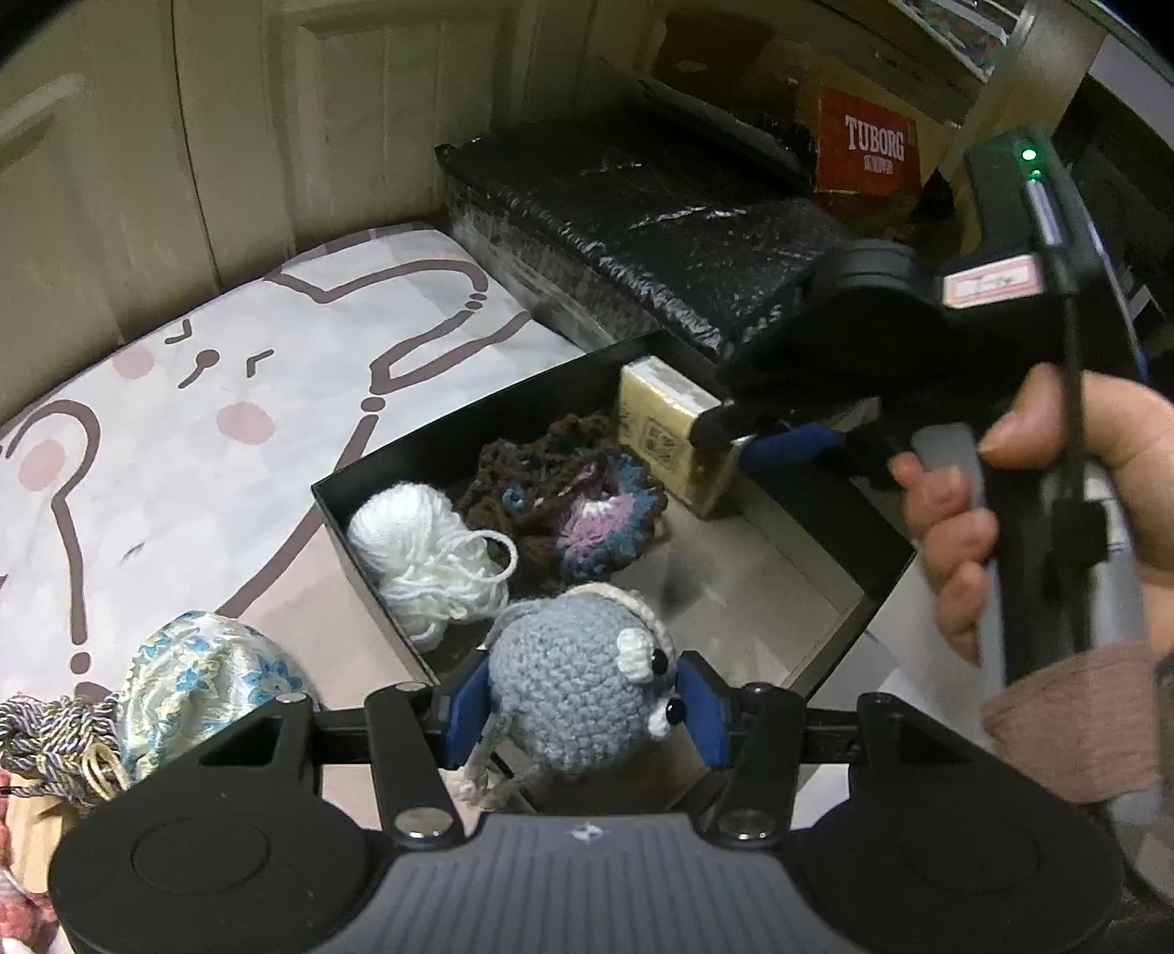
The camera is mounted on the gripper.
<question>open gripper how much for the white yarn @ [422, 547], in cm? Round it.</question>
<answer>5 centimetres</answer>
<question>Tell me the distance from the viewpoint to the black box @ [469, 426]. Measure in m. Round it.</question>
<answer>0.23 metres</answer>
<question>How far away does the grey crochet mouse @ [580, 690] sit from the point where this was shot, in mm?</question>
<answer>125 millimetres</answer>
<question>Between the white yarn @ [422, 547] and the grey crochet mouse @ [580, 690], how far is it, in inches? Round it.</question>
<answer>4 inches</answer>
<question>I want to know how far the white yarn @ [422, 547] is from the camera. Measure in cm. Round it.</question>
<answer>20 centimetres</answer>
